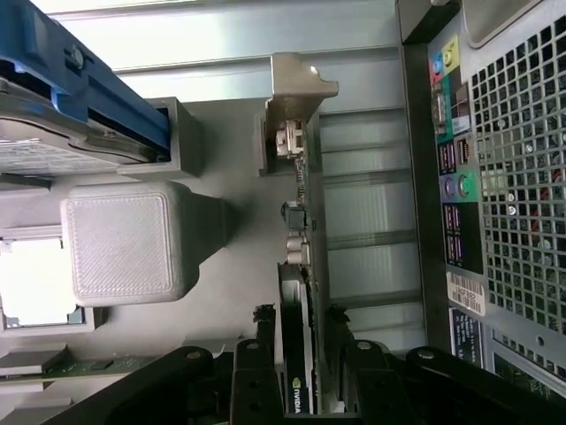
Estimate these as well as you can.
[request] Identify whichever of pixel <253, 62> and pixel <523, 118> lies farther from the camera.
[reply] Pixel <253, 62>
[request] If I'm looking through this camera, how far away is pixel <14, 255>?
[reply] 20.5 cm
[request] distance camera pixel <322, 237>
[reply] 22.3 cm
